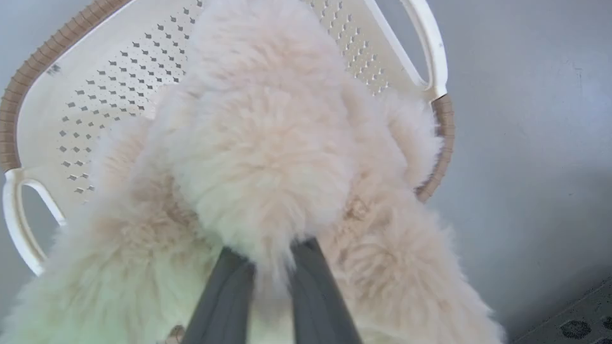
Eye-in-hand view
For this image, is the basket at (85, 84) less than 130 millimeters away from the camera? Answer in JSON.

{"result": false}

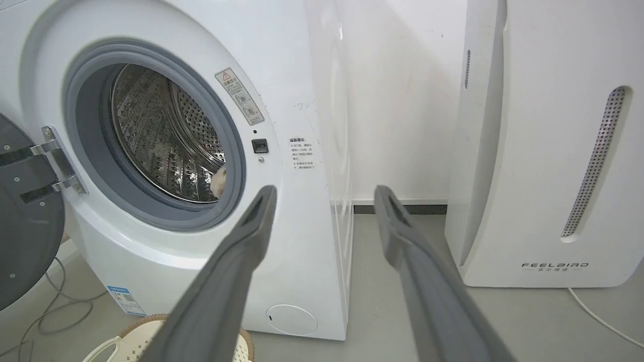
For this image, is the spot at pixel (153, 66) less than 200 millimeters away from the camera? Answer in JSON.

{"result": false}

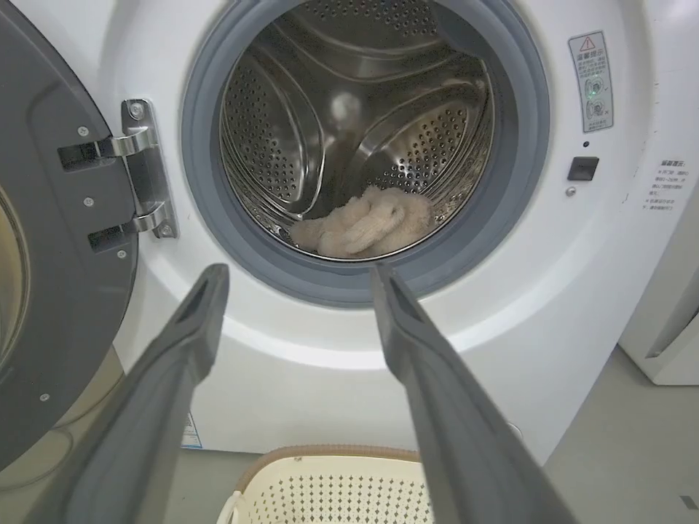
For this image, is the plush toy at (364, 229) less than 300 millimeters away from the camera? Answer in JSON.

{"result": false}

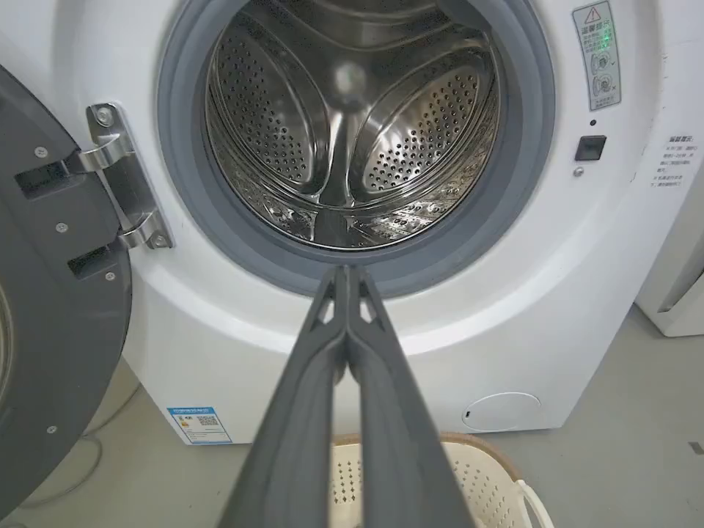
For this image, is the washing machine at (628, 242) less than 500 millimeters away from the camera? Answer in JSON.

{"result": true}

